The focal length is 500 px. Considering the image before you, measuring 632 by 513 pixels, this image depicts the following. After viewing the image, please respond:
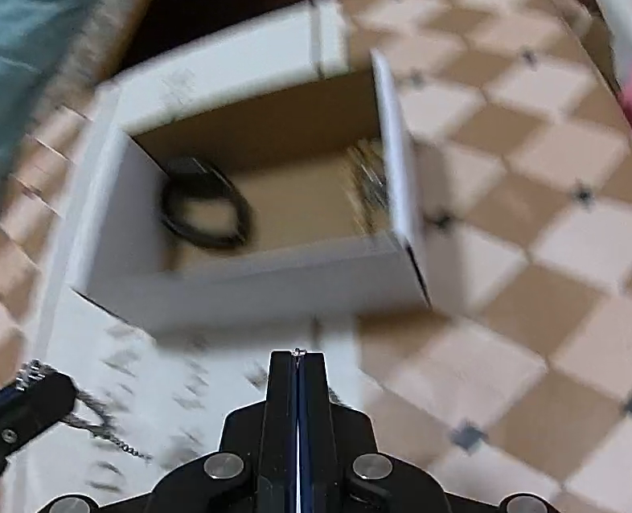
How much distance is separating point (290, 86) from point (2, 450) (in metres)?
0.23

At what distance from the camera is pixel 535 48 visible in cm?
30.4

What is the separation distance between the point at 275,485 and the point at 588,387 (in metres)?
0.18

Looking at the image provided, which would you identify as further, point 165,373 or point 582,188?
point 165,373

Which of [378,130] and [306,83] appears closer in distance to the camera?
[306,83]

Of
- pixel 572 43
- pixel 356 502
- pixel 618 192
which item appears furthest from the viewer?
pixel 572 43

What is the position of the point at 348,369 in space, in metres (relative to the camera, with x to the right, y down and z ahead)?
(0.017, 0.058, 0.250)

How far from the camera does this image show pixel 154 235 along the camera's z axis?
1.042 ft

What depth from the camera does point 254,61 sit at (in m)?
0.40

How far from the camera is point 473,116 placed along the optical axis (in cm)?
29.7

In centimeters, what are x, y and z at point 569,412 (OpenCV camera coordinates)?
(11.7, 7.3, 20.0)

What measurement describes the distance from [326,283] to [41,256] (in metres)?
0.29

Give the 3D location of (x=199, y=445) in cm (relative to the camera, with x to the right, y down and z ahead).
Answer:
(-6.4, 10.6, 25.7)

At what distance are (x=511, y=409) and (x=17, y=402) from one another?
0.21 metres

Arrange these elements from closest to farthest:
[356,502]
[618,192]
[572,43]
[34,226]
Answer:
[356,502] → [618,192] → [572,43] → [34,226]

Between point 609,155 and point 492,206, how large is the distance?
0.08 m

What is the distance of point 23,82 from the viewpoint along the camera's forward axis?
497mm

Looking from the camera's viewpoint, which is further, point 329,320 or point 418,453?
point 329,320

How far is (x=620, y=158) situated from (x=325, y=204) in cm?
18.3

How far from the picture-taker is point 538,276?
0.24m

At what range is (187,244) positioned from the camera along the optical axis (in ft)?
1.07

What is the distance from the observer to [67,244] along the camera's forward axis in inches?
14.89

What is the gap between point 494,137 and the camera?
0.934 ft
